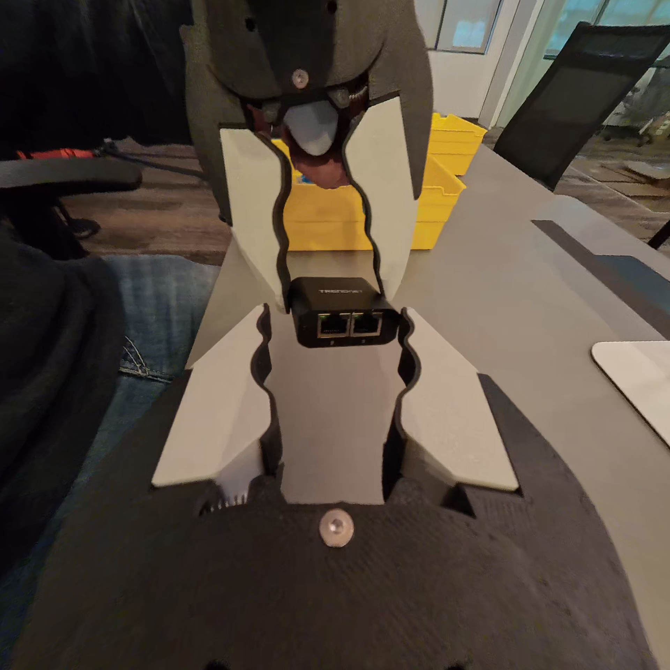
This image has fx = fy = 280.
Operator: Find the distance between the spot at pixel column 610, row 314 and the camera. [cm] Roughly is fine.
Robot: 38 centimetres
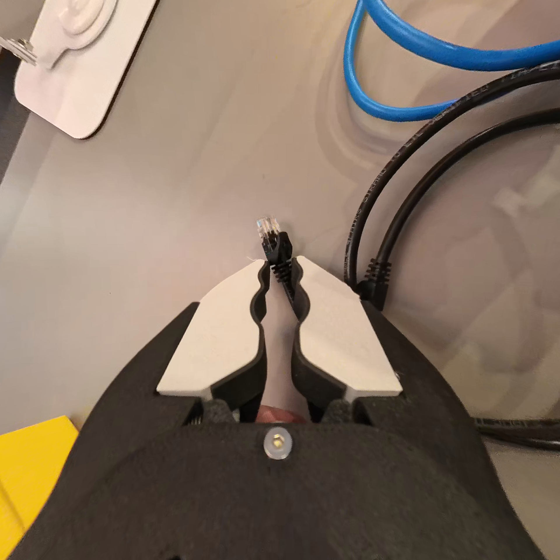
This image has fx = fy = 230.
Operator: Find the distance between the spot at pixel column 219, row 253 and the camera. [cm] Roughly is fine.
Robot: 17 centimetres
